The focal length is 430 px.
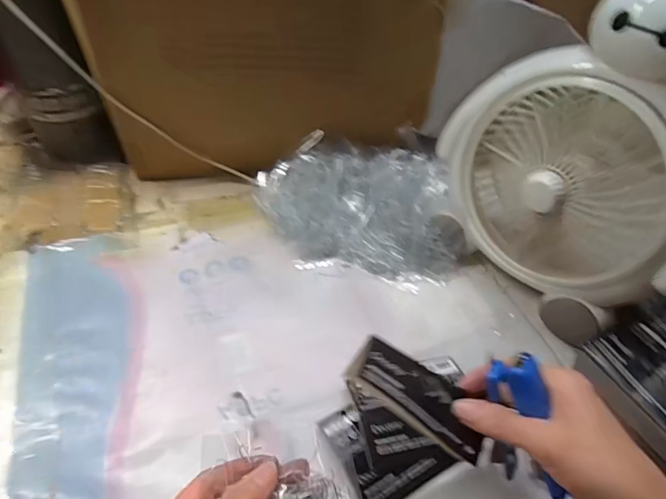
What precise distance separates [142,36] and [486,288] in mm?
445

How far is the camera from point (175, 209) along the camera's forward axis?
52.4cm

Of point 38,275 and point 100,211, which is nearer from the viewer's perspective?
point 38,275

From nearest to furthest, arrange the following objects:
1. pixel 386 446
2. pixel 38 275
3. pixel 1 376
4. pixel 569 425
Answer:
pixel 569 425 → pixel 386 446 → pixel 1 376 → pixel 38 275

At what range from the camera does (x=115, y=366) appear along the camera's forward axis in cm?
38.7

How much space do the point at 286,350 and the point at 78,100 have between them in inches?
15.08

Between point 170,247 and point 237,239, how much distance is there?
7.1cm

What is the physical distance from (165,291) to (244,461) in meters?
0.221

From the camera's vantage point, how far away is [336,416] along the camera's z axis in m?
0.357

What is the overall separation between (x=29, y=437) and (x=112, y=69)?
346 mm

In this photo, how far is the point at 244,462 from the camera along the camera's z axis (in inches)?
10.53

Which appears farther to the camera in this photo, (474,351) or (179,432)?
(474,351)

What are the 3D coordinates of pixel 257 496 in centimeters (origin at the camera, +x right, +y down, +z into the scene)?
(-4.2, 13.8, 24.2)

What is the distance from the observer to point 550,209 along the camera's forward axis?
364mm

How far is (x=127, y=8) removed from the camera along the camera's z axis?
0.426 metres

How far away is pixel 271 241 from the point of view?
48.5cm

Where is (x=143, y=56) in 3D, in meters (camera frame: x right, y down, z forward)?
(-0.194, -0.198, 0.450)

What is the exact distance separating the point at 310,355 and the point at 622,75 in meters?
0.341

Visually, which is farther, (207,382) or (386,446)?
(207,382)

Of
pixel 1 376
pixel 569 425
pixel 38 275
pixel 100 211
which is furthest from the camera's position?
pixel 100 211

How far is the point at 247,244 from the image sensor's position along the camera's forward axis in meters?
0.484

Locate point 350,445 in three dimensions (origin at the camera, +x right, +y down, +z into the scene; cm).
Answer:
(1.4, 15.3, 33.3)

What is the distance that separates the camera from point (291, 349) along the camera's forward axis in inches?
15.90
